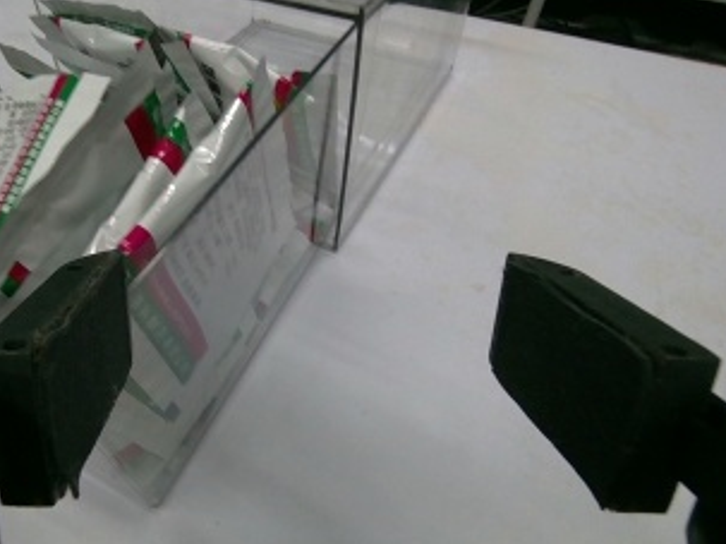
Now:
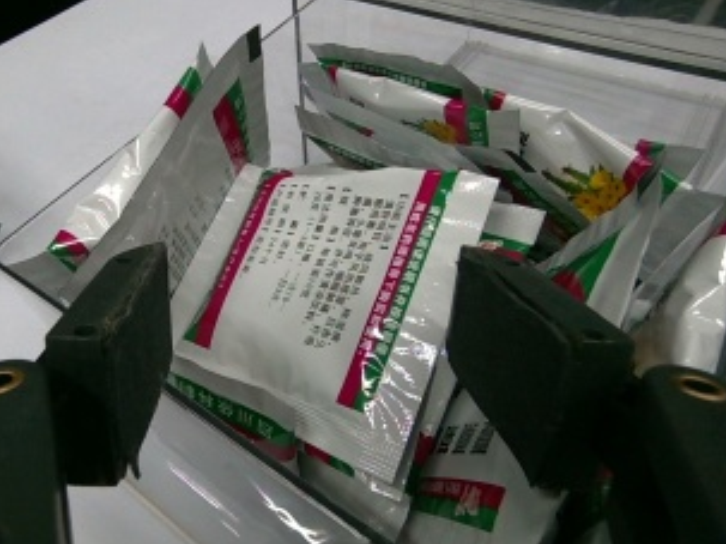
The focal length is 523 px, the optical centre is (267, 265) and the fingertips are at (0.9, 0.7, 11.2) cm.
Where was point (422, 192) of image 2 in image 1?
[53, 91]
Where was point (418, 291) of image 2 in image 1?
[38, 163]
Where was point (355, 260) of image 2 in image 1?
[6, 150]
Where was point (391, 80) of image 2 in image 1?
[102, 27]
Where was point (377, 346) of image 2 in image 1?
[2, 206]
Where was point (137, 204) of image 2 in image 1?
out of view
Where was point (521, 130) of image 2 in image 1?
[202, 64]
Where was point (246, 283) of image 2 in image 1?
out of view
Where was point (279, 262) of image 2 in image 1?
out of view
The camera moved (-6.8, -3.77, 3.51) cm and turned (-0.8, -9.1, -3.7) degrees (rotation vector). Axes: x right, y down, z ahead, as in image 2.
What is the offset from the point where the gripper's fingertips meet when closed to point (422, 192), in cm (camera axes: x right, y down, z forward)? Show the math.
Match in image 1: (53, 91)
Lens distortion: small
With the camera's turn undone = (53, 91) rotated by (0.8, 9.1, 3.7) degrees = (155, 81)
Disparity in x = 155 - 422 = -267 px
Pixels from centre = 155 - 267 = -112 px
Depth = (focal length * move right - pixels from centre * move ahead) / disparity = (523 * (-6.8) - (-112) * 3.51) / (-267) = (-3556.4 - (-393.12)) / (-267) = -3163.28 / (-267) = 11.8 cm
Right of the camera = (x - centre x) * depth / focal length = (422 - 267) * 11.8 / 523 = 3.5 cm
Down from the camera = (y - centre y) * depth / focal length = (192 - 265) * 11.8 / 523 = -1.6 cm
Offset = (right, down, depth) - fingertips = (3.5, -1.6, 11.8) - (0.9, 0.7, 11.2) = (2.6, -2.3, 0.6) cm
Is that point where the fingertips would close? no
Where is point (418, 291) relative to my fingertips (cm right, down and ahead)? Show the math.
Match in image 1: (38, 163)
Lens distortion: small
With the camera's turn undone = (38, 163) rotated by (0.8, 9.1, 3.7) degrees = (138, 150)
Disparity in x = 138 - 418 = -280 px
Pixels from centre = 138 - 267 = -129 px
Depth = (focal length * move right - pixels from centre * move ahead) / disparity = (523 * (-6.8) - (-129) * 3.51) / (-280) = (-3556.4 - (-452.79)) / (-280) = -3103.61 / (-280) = 11.1 cm
Right of the camera = (x - centre x) * depth / focal length = (418 - 267) * 11.1 / 523 = 3.2 cm
Down from the camera = (y - centre y) * depth / focal length = (291 - 265) * 11.1 / 523 = 0.6 cm
Offset = (right, down, depth) - fingertips = (3.2, 0.6, 11.1) - (0.9, 0.7, 11.2) = (2.3, -0.1, -0.1) cm
Is that point where the fingertips would close? maybe
